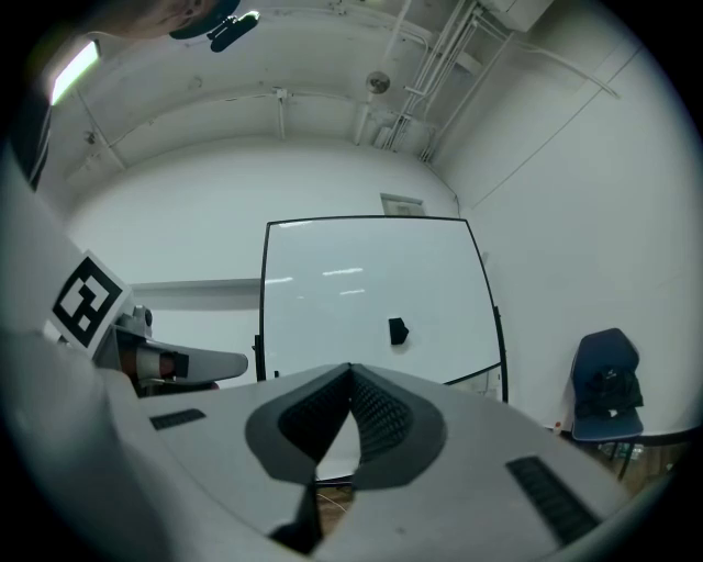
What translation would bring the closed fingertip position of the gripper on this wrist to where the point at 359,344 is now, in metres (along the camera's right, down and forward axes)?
(0.031, 0.207, 0.548)

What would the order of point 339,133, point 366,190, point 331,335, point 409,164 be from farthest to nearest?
point 409,164 > point 339,133 > point 366,190 > point 331,335

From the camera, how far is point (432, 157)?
1.74 metres

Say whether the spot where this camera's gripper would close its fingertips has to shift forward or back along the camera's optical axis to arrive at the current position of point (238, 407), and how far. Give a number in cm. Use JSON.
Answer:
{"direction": "back", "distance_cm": 5.7}

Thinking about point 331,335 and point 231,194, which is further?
point 231,194

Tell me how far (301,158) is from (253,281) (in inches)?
46.59

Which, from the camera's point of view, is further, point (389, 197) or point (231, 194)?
point (389, 197)

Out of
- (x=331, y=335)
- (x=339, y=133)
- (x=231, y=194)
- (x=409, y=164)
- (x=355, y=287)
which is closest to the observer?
(x=331, y=335)

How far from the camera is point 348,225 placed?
825mm

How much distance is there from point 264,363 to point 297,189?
1.18m

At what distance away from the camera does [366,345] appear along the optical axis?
0.66m

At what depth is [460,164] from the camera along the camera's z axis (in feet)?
4.68

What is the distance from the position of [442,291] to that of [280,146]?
72.54 inches

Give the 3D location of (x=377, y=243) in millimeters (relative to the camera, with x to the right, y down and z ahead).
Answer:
(116, -187, 807)

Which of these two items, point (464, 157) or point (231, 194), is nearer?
point (231, 194)

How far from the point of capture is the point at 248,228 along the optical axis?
3.083ft

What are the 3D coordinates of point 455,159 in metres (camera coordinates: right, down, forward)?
(1.159, -1.388, 1.471)

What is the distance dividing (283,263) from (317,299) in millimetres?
236

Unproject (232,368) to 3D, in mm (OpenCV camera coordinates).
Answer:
(-129, 93, 140)

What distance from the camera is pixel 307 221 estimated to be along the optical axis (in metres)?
0.81

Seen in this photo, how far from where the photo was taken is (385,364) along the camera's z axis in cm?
63.4

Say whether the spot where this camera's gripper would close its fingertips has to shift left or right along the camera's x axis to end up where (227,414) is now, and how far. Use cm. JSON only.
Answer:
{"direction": "left", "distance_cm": 4.2}

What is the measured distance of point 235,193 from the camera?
0.99m

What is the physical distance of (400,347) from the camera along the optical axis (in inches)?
26.01

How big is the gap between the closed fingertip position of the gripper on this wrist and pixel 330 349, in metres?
0.59

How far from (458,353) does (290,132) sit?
7.584 ft

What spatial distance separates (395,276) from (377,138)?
1.75 meters
